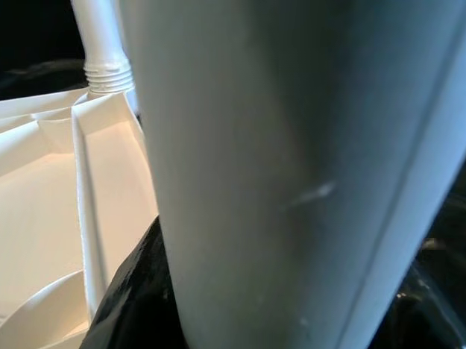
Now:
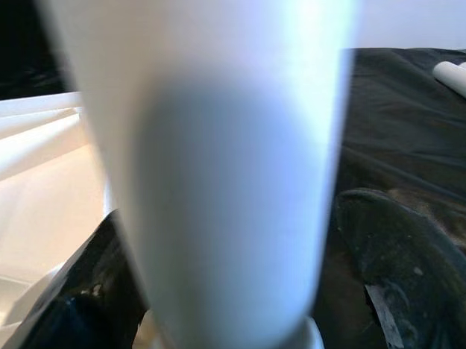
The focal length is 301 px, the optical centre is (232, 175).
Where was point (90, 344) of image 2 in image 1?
on the gripper
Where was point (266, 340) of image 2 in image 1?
out of view
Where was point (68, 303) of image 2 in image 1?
on the gripper
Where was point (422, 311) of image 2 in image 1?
on the gripper
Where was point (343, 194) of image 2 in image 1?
on the gripper
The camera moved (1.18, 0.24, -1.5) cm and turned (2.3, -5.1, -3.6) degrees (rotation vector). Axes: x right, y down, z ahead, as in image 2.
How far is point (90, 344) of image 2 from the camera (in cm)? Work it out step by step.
Same point in image 1: it moves with the camera, so can't triangulate
Depth by eye: about 6.2 cm
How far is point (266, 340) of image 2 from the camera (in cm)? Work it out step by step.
Same point in image 1: out of view, so can't triangulate
Depth by eye: about 6.6 cm
